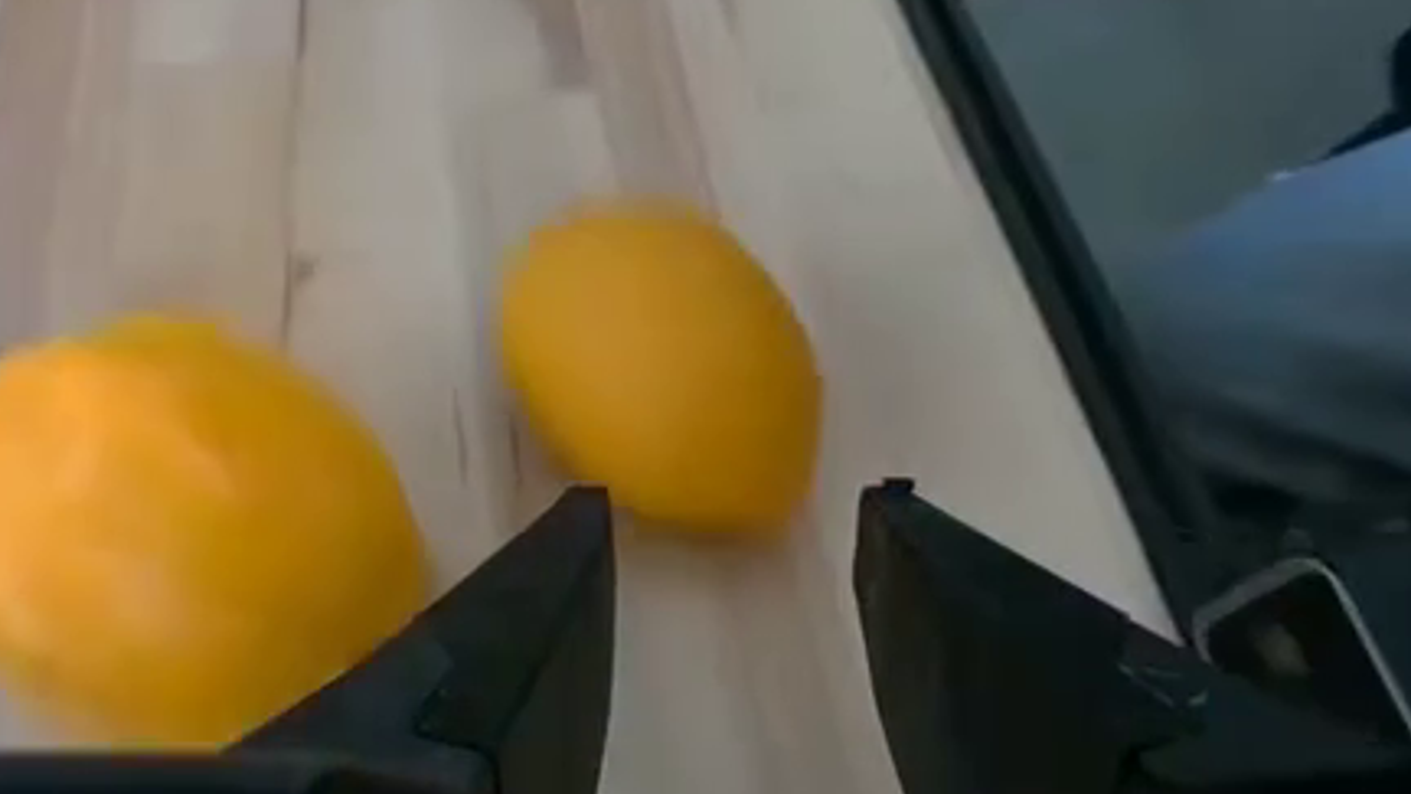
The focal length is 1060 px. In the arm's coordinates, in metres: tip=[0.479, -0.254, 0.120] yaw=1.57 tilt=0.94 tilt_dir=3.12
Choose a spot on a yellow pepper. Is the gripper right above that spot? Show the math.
Yellow pepper: pixel (164, 527)
Spot straight below the gripper: (679, 783)
Error right in the image ≈ -0.082 m
Error up in the image ≈ 0.023 m
Image right, in the arm's axes = (cos(yaw), sin(yaw)) = (cos(1.57), sin(1.57)) = (0.001, 1.000)
Image up, in the arm's axes = (-sin(yaw), cos(yaw)) = (-1.000, 0.001)
Move = error right × image right + error up × image up = -0.082 × (0.001, 1.000) + 0.023 × (-1.000, 0.001) = (-0.023, -0.082) m
Target = tip + move = (0.479, -0.254) + (-0.023, -0.082) = (0.456, -0.336) m
Length of the move = √((-0.023)² + (-0.082)²) = 0.085 m
Lined up (within 0.02 m)? 0.085 ≥ 0.02, so no
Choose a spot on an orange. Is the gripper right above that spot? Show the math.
Orange: pixel (658, 357)
Spot straight below the gripper: (679, 783)
Error right in the image ≈ -0.005 m
Error up in the image ≈ 0.069 m
Image right, in the arm's axes = (cos(yaw), sin(yaw)) = (cos(1.57), sin(1.57)) = (0.001, 1.000)
Image up, in the arm's axes = (-sin(yaw), cos(yaw)) = (-1.000, 0.001)
Move = error right × image right + error up × image up = -0.005 × (0.001, 1.000) + 0.069 × (-1.000, 0.001) = (-0.069, -0.005) m
Target = tip + move = (0.479, -0.254) + (-0.069, -0.005) = (0.410, -0.259) m
Length of the move = √((-0.069)² + (-0.005)²) = 0.069 m
Lined up (within 0.02 m)? 0.069 ≥ 0.02, so no
